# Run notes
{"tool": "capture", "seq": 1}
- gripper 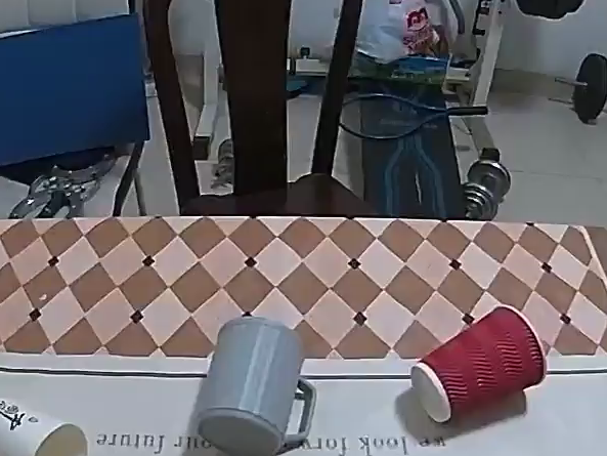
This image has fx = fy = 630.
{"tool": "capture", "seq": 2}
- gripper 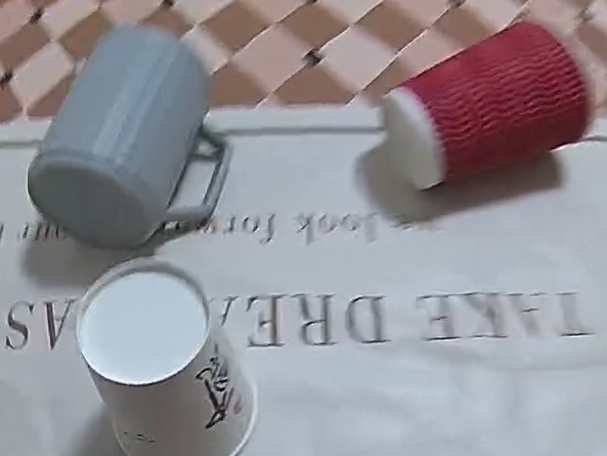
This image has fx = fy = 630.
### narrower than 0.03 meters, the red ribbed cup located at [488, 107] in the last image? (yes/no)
No

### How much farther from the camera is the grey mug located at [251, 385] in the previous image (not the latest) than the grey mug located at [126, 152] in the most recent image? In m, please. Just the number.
0.218

